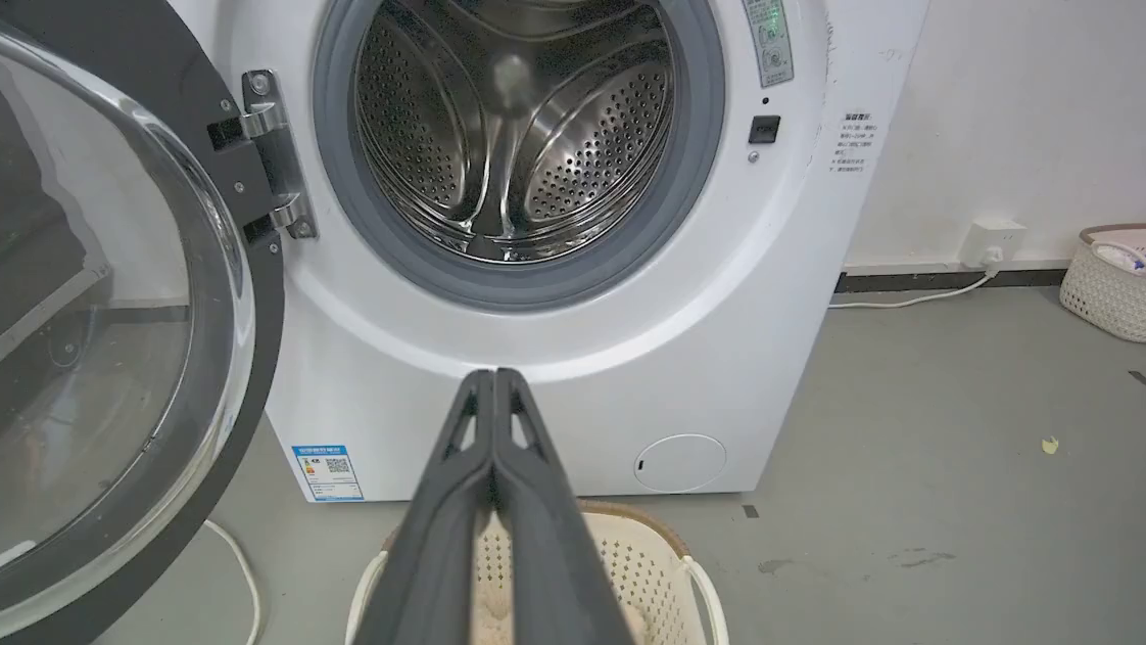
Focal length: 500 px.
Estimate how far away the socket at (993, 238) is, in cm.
95.1
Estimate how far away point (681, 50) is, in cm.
37.5
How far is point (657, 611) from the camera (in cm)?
50.2
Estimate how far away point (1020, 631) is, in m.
0.510
